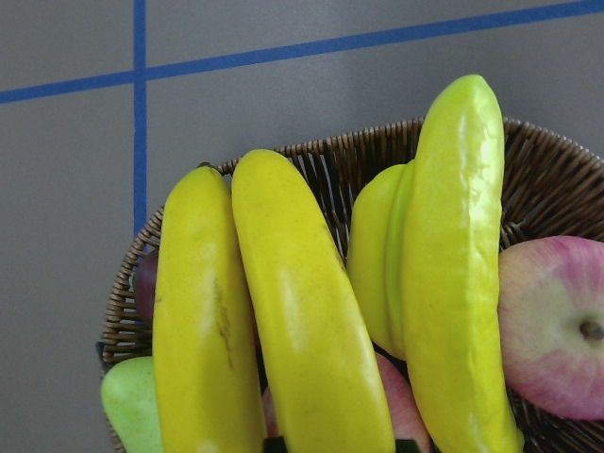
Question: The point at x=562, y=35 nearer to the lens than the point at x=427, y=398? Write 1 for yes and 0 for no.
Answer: 0

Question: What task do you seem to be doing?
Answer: Picking up a banana

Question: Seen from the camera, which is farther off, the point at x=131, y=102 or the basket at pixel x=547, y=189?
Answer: point at x=131, y=102

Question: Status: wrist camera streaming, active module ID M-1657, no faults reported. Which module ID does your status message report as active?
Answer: M-1657

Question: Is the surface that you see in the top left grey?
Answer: Yes, the surface there is grey.

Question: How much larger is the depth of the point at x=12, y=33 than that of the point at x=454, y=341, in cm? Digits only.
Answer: 18.4

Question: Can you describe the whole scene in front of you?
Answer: A brown wicker basket holds several yellow bananas, with a pink and pale apple at the right and other fruit partly hidden beneath and beside the bananas. A rounded green fruit shows at the lower left. Blue lines cross on the surface behind the basket.

